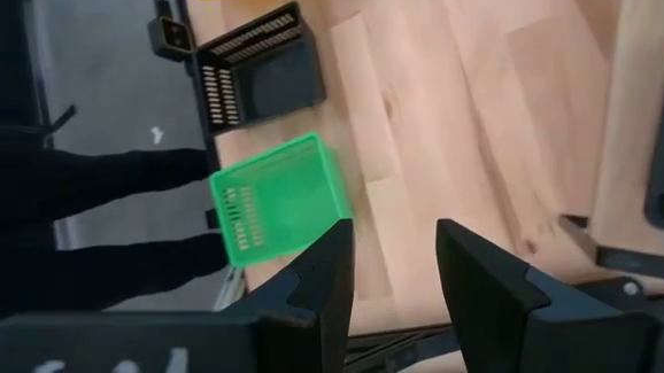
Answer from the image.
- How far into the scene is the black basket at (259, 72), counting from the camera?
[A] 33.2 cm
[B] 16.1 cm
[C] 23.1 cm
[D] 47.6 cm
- [D]
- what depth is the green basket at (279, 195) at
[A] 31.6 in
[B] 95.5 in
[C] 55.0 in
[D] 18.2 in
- [D]
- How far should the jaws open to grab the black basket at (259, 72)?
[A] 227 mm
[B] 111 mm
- [B]
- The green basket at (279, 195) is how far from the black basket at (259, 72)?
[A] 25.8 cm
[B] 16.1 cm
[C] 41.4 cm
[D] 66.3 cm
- [B]
